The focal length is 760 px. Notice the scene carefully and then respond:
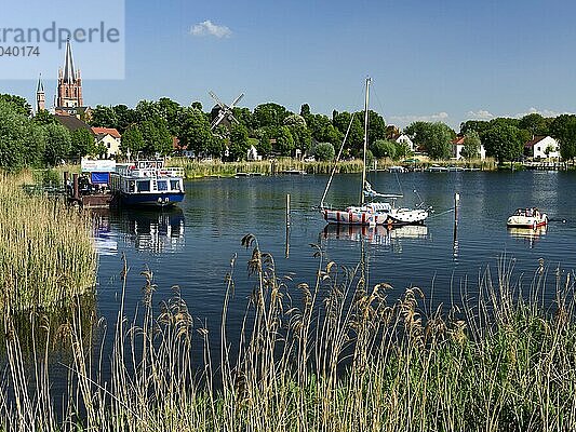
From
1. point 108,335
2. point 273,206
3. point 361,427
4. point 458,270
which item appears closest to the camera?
point 361,427

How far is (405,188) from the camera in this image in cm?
6965

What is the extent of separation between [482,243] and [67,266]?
60.2 feet

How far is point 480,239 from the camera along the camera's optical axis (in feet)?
104

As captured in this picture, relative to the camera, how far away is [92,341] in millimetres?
14383

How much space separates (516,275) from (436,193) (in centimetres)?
4032

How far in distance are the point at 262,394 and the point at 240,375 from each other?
1.27 meters

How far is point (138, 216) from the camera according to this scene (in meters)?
43.2

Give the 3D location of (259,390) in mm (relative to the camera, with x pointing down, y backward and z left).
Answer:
(1518, -6585, 244)

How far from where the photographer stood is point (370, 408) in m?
6.88

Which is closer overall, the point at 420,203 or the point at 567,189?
the point at 420,203

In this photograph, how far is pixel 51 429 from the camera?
6687 millimetres

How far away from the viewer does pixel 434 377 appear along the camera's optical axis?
28.7 feet

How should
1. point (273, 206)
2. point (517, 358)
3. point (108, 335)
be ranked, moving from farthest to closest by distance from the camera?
point (273, 206) → point (108, 335) → point (517, 358)

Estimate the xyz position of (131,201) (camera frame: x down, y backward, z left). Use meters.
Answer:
(-0.89, -46.14, 9.55)

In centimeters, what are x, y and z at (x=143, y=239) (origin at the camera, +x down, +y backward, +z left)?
(100, -3267, 625)

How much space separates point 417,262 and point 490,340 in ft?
51.7

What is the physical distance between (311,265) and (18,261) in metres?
10.9

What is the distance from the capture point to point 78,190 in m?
44.6

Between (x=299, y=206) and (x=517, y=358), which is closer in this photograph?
(x=517, y=358)

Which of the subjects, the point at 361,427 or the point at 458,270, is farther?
the point at 458,270

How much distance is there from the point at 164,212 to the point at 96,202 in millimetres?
4021

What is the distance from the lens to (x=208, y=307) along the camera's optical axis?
17.7m
